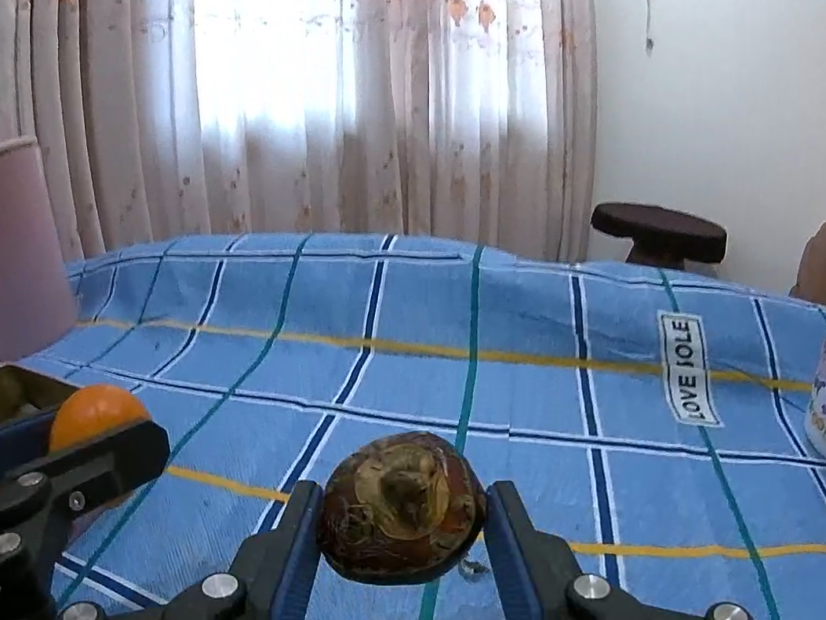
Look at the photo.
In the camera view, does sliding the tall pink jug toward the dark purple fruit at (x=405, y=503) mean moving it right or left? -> Right
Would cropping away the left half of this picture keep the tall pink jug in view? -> No
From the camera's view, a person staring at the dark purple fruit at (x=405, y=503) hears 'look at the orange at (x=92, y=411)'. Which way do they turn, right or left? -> Left
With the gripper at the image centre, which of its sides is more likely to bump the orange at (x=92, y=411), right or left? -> Left
